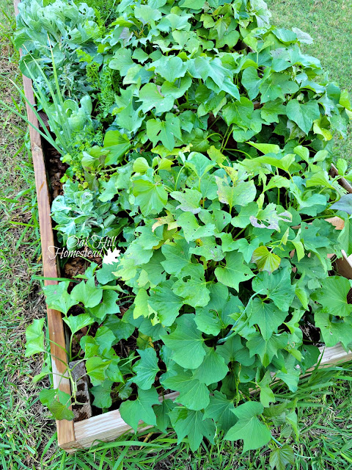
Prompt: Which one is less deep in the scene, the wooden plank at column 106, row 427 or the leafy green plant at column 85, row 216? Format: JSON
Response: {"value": "wooden plank"}

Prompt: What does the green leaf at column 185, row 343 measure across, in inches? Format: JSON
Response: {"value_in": 4.2}

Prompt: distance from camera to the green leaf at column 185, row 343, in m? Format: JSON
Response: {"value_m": 1.082}

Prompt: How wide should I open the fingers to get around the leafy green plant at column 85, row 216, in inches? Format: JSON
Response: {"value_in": 7.9}

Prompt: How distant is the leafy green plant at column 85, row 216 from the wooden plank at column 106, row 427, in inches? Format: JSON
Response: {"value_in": 21.1}

